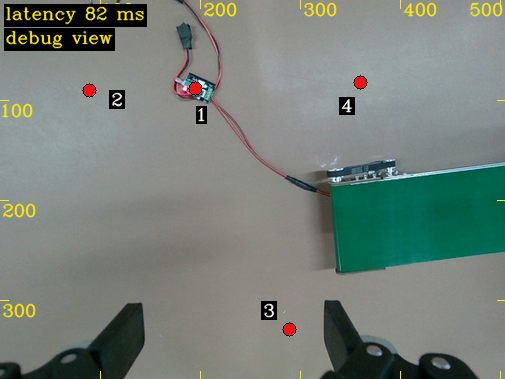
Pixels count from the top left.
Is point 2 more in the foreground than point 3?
yes
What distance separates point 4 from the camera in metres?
0.527 m
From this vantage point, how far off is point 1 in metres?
0.516 m
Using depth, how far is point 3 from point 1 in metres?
0.490 m
